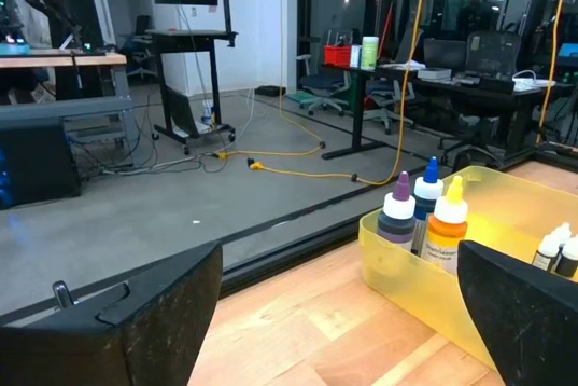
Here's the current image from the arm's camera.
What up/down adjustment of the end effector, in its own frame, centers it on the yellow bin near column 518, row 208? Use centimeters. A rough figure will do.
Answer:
The TCP, moving up or down in the tool frame to center on the yellow bin near column 518, row 208, needs to go 11 centimeters down.
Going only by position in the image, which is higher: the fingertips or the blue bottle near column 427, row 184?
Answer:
In the image, the blue bottle near column 427, row 184 appears higher than the fingertips.
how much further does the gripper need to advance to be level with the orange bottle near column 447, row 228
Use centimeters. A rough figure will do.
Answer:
Approx. 18 centimeters.
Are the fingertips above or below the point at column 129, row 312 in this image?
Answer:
In the image, the fingertips are above the point at column 129, row 312.
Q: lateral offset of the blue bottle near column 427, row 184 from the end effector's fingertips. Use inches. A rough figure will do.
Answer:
Something like 4 inches to the right.
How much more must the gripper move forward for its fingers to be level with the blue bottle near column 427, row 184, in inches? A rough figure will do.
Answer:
9 inches ahead.
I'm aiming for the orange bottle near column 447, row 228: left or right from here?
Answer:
The orange bottle near column 447, row 228? right.
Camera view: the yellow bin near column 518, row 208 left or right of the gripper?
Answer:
For the yellow bin near column 518, row 208, it's right.
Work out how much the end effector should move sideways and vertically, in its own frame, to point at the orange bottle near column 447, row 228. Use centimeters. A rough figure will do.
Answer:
Move 11 centimeters to the right and 7 centimeters down.
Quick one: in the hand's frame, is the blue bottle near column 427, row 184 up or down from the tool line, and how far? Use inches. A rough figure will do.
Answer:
The up/down offset of the blue bottle near column 427, row 184 from the tool axis, in the tool frame, is 2 inches down.
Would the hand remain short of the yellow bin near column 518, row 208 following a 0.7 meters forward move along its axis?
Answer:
No.
